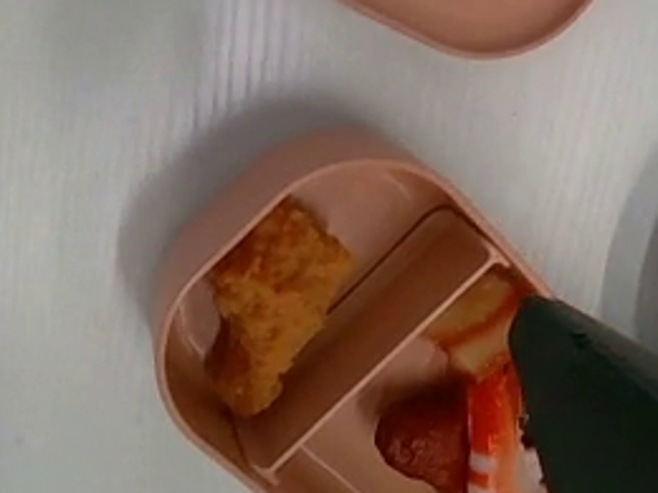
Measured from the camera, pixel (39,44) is 10.5in away.
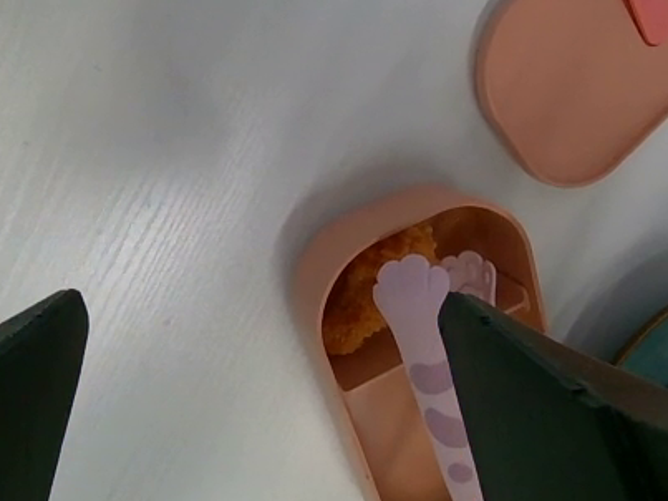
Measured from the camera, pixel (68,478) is 11.1in away.
